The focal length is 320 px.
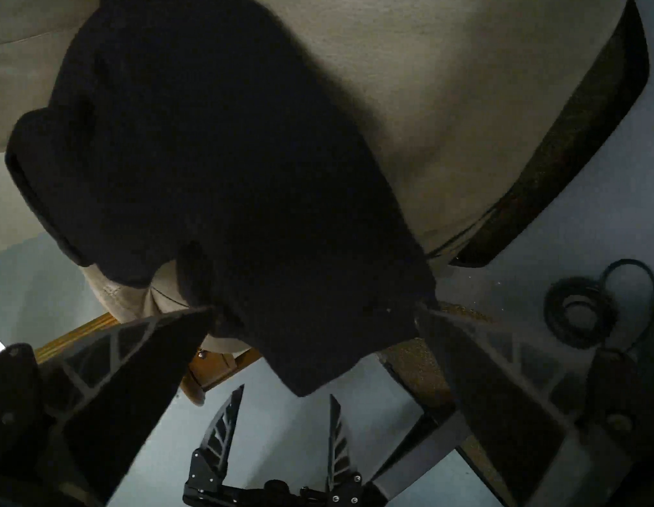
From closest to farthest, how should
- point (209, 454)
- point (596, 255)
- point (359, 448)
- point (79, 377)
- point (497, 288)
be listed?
point (79, 377) < point (209, 454) < point (596, 255) < point (497, 288) < point (359, 448)

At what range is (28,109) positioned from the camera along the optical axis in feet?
1.375

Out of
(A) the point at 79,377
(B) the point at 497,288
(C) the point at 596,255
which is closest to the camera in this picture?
(A) the point at 79,377

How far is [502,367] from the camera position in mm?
71

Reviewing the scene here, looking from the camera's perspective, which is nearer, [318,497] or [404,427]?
[318,497]

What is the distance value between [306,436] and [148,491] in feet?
1.785

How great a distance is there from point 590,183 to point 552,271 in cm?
15.3

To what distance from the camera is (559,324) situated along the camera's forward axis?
18.99 inches

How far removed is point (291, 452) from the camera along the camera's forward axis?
1024 millimetres

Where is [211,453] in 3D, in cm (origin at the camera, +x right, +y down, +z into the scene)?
(-9.3, 16.6, 24.4)

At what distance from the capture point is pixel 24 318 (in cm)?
105.4

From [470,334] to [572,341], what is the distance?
21.32 inches

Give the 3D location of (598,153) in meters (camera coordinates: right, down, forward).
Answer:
(0.333, -0.116, 0.335)

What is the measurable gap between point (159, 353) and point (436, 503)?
4.295 feet

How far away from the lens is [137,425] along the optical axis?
75mm

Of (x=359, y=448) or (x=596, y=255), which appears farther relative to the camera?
(x=359, y=448)

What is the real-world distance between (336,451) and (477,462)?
3.688ft

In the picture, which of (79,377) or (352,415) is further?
(352,415)

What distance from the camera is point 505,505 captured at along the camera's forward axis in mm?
1006

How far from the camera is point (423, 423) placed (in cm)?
107.0

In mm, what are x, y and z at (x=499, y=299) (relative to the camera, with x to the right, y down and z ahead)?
(316, 87, 568)

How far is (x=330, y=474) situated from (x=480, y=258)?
0.498 meters

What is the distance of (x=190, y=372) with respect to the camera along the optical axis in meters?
0.677
